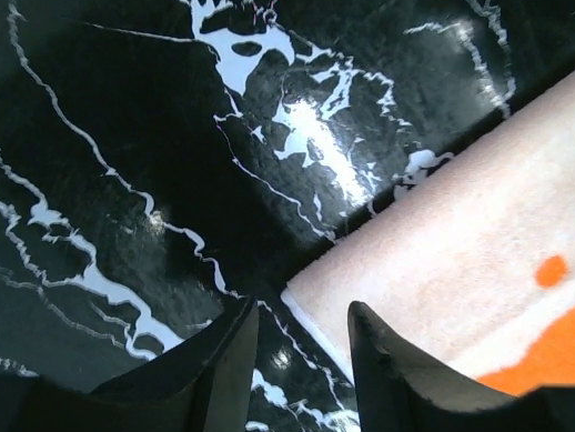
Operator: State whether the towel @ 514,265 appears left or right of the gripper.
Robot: Right.
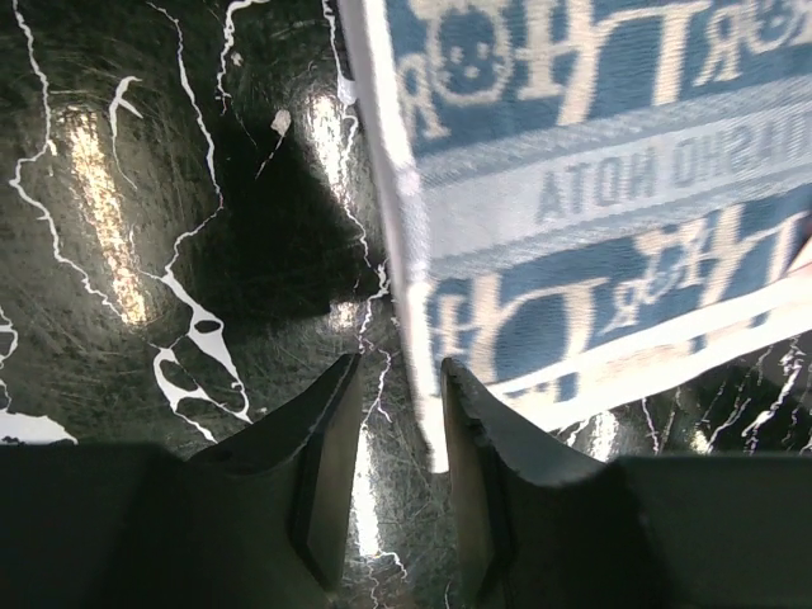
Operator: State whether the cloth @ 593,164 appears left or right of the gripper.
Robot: Right.
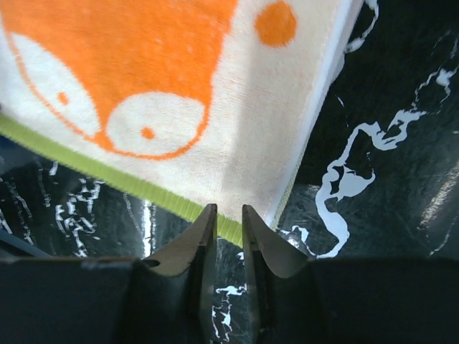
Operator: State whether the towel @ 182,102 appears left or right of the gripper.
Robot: Left.
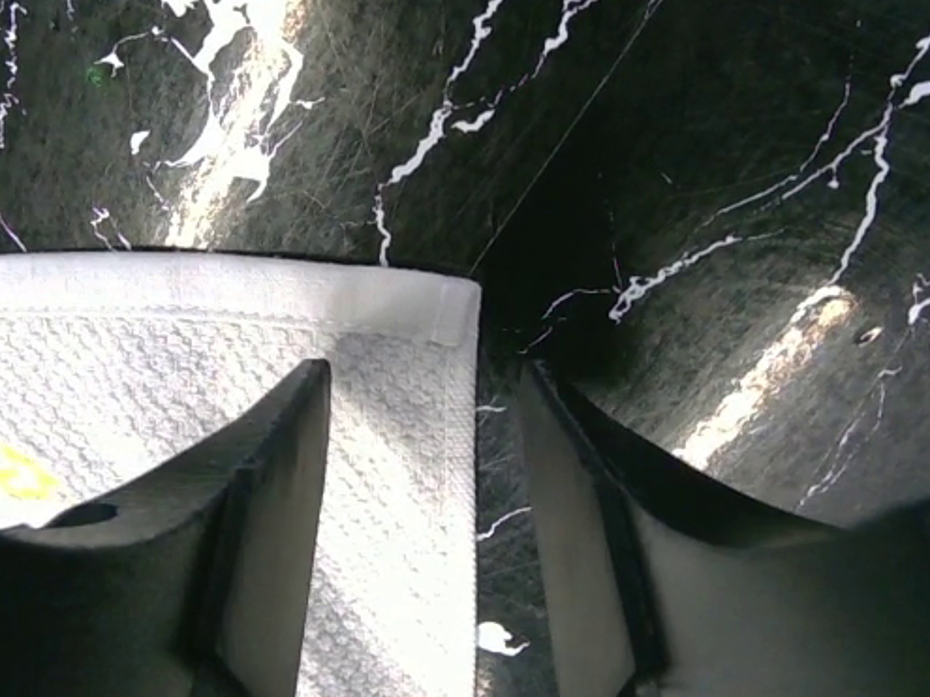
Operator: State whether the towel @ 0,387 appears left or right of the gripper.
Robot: Left.
